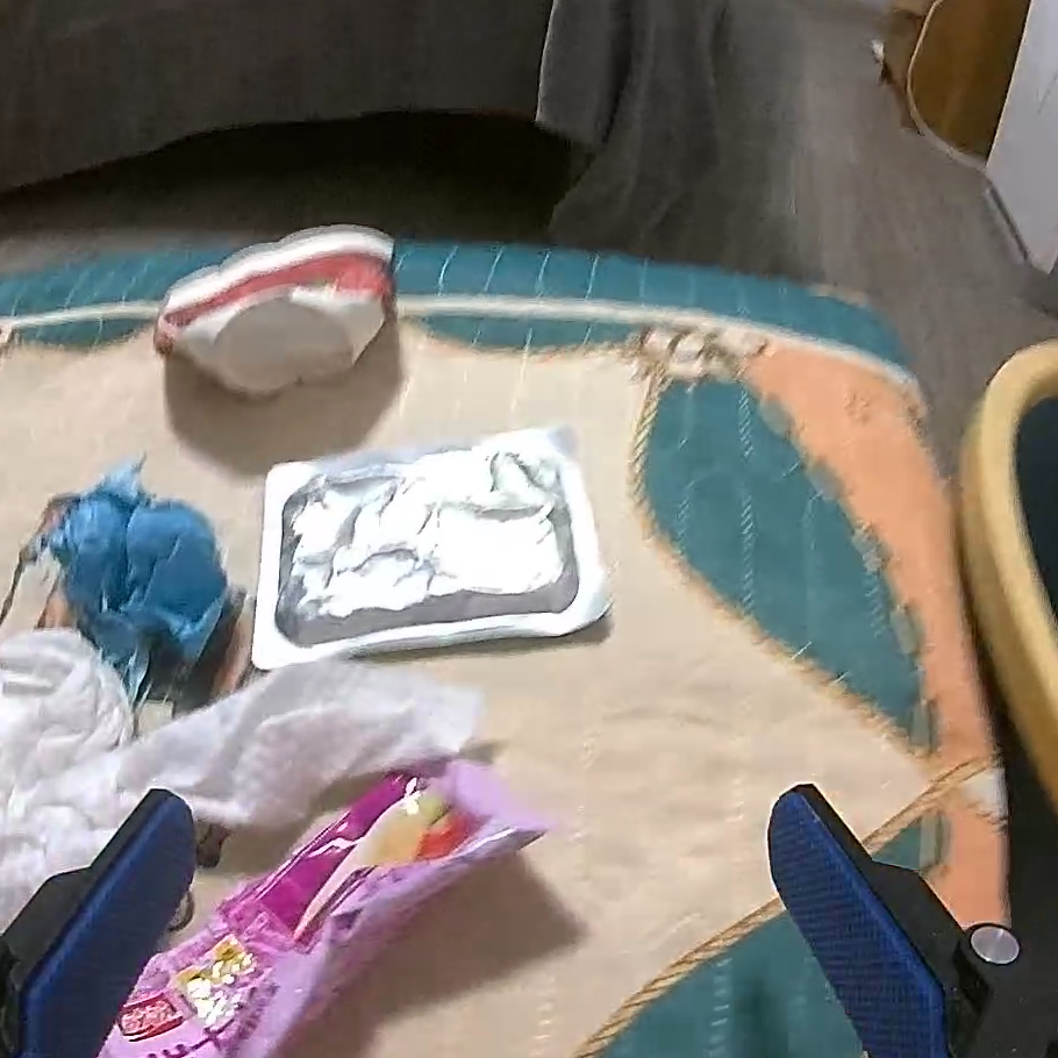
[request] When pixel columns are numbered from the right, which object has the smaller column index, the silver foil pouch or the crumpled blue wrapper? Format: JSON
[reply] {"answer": "the silver foil pouch"}
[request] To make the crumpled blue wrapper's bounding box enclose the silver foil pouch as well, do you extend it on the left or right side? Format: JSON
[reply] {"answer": "right"}
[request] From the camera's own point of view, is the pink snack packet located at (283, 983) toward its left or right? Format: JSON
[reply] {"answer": "left"}
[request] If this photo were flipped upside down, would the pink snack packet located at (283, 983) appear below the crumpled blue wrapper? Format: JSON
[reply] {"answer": "no"}
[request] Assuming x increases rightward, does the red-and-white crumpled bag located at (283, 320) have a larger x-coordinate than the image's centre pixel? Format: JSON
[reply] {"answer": "no"}
